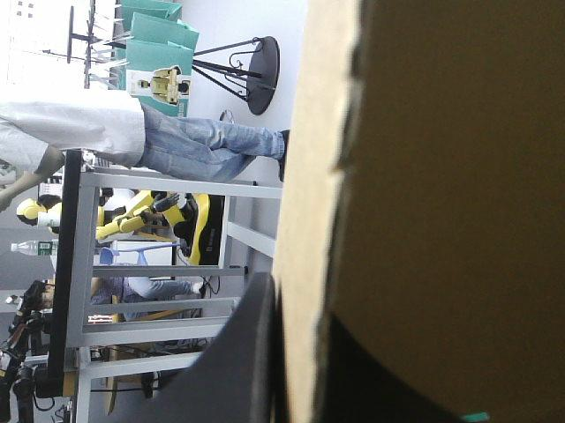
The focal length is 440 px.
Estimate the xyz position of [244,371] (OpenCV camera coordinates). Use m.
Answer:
(-0.005, 0.030, 0.072)

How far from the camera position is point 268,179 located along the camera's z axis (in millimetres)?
2625

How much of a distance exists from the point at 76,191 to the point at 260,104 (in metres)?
1.555

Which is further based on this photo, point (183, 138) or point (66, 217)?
point (183, 138)

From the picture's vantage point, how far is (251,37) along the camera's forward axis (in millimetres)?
2952

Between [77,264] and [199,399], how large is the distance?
159.9 cm

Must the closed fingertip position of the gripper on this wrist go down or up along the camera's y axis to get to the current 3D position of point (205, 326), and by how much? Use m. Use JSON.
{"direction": "down", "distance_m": 0.548}

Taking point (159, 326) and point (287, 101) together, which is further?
point (287, 101)

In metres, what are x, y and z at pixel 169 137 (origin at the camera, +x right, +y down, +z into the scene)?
(-0.500, -0.242, 2.014)

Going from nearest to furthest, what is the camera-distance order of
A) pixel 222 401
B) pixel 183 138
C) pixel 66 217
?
pixel 222 401, pixel 66 217, pixel 183 138

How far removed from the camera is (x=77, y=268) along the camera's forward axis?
1.497 meters

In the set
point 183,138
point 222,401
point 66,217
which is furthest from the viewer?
point 183,138

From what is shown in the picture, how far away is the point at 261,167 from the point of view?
8.900ft

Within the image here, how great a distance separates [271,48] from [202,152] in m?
0.913

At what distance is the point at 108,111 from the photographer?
69.33 inches

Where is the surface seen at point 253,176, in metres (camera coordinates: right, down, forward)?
(-0.159, -0.082, 2.803)

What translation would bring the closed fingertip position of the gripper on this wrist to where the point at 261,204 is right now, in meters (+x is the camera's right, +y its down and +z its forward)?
(-0.105, 0.064, 2.571)

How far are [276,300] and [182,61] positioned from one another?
2351mm

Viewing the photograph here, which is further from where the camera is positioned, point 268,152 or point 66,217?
point 268,152

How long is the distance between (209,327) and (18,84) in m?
1.213

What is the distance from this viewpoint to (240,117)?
306.6cm

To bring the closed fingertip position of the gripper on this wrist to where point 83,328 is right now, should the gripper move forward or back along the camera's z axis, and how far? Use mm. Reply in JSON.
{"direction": "forward", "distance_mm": 1477}

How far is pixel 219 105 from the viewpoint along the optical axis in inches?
134.74

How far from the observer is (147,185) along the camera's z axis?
1.627 metres

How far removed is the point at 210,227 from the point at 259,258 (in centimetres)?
62.2

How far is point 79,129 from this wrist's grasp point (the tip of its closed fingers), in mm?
1770

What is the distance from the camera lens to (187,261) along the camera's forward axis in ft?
10.936
